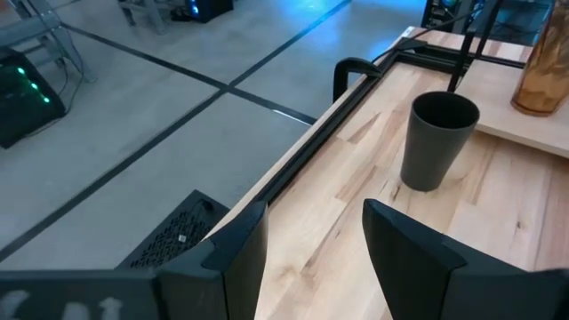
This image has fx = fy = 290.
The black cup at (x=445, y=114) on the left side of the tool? No
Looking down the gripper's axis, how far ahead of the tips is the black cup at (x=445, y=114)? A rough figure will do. 12 in
